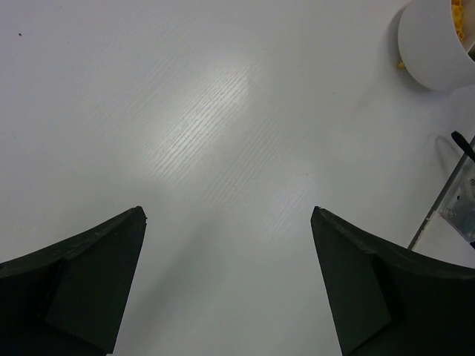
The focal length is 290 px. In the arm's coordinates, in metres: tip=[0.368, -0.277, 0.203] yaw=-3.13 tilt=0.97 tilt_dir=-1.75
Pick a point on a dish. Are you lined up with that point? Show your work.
Dish: at (434, 44)
Spot straight below the gripper: (189, 206)
Error right in the picture ≈ 0.296 m
Error up in the picture ≈ 0.199 m
Picture right, in the arm's axes = (cos(yaw), sin(yaw)) = (cos(-3.13), sin(-3.13)) = (-1.000, -0.012)
Picture up, in the arm's axes = (-sin(yaw), cos(yaw)) = (0.012, -1.000)
Move = error right * picture right + error up * picture up = 0.296 * (-1.000, -0.012) + 0.199 * (0.012, -1.000) = (-0.294, -0.203) m
New position = tip + move = (0.368, -0.277) + (-0.294, -0.203) = (0.074, -0.480) m
Distance to move = sqrt((-0.294)^2 + (-0.203)^2) = 0.357 m
Lined up (within 0.02 m)? 0.357 >= 0.02, so no
